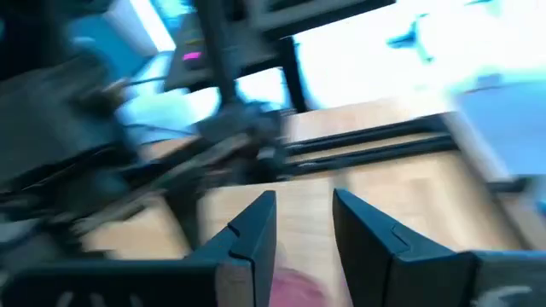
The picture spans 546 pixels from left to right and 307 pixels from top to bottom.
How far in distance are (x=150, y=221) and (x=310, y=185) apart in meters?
0.219

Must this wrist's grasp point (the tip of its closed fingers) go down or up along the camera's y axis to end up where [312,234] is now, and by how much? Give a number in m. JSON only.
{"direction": "down", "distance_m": 0.069}

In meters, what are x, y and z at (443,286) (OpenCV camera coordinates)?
(0.027, 0.021, 0.044)

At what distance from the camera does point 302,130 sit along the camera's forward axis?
25.06 inches

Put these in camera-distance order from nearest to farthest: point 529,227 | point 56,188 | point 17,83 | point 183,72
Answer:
point 17,83, point 56,188, point 529,227, point 183,72

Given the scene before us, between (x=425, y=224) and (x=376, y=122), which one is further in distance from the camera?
(x=376, y=122)

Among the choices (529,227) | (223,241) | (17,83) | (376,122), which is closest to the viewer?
(223,241)

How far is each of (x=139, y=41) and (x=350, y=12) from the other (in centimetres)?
313.9

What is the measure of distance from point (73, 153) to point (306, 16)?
73.6 cm

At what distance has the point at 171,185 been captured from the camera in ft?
0.491

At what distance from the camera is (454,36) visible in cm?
212.8

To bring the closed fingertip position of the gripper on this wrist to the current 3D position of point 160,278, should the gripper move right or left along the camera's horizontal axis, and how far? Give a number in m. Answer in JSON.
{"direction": "left", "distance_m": 0.026}

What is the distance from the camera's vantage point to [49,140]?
10.3cm

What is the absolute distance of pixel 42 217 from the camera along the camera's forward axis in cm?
13.5

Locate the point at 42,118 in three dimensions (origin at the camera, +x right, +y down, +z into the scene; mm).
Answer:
(-87, -13, 101)

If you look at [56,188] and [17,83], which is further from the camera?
[56,188]

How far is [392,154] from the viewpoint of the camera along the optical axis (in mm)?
519

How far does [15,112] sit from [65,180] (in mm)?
44

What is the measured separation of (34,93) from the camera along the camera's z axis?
10.0cm

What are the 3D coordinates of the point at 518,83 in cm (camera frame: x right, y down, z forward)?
(145.5, -42.8, 166.1)

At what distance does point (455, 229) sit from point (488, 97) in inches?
64.20

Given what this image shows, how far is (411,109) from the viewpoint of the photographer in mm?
594

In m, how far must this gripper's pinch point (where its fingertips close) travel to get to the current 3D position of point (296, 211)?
0.223

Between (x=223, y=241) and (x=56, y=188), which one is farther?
(x=56, y=188)

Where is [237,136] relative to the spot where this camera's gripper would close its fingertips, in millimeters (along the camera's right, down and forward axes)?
(-34, -28, 51)

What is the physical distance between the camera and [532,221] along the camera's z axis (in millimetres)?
382

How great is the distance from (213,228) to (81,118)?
244 millimetres
